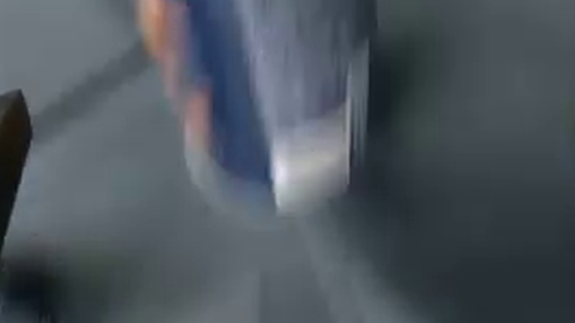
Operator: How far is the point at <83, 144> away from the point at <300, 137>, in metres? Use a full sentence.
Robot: The real-world distance between the point at <83, 144> and the point at <300, 137> is approximately 0.096 m.
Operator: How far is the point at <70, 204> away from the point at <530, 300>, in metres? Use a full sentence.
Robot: The real-world distance between the point at <70, 204> and the point at <530, 300> is approximately 0.144 m.
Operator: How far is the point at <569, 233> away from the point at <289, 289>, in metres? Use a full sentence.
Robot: The real-world distance between the point at <569, 233> and the point at <289, 289> is approximately 0.085 m.
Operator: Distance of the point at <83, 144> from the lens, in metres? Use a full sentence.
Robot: From the viewpoint of this photo, the point at <83, 144> is 0.237 m away.
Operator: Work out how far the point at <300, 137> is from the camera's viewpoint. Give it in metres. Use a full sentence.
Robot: From the lens, the point at <300, 137> is about 0.174 m away.
